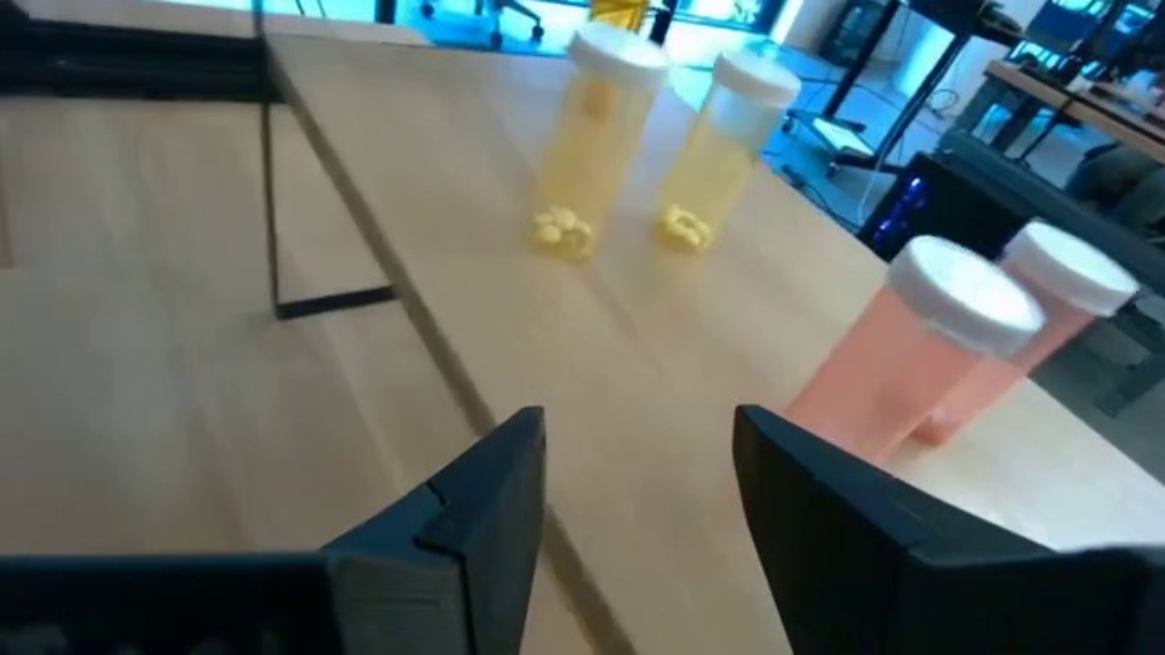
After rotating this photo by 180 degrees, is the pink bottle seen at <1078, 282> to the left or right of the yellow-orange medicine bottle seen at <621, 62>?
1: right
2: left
2
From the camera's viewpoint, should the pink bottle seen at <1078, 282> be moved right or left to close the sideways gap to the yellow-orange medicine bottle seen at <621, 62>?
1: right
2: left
2
